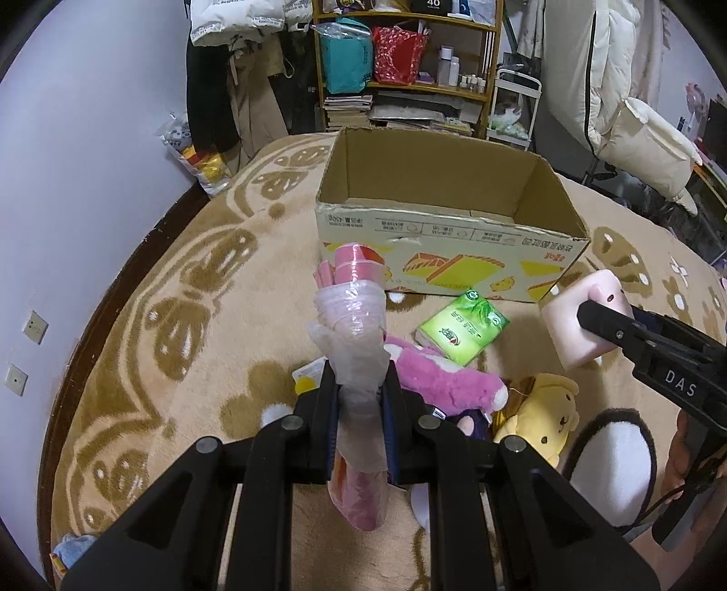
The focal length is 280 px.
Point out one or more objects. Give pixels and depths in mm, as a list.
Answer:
- pink plush [445,381]: 182 mm
- green tissue pack [463,327]: 231 mm
- patterned rug [190,291]: 293 mm
- crinkled pink plastic package [352,327]: 110 mm
- open cardboard box [436,254]: 227 mm

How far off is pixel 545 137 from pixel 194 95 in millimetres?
1596

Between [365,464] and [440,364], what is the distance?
0.11 metres

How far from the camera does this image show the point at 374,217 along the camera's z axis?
196 mm

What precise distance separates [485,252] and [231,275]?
0.27 m

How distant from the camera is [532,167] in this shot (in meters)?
0.27

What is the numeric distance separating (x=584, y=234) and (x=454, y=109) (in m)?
1.08

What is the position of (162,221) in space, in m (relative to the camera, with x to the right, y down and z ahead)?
(-0.852, -0.326, 0.967)

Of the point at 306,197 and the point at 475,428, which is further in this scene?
the point at 306,197

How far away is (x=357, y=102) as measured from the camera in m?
0.92

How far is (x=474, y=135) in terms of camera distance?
1015 mm

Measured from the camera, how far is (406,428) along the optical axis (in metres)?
0.08

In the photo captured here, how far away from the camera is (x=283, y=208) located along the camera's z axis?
0.35m

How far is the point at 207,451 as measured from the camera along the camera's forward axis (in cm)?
6.2

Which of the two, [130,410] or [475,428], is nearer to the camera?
[475,428]

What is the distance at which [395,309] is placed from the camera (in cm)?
27.9

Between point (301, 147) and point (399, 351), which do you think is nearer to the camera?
point (399, 351)

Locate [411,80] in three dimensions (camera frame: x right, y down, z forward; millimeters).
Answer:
(202, -840, 839)
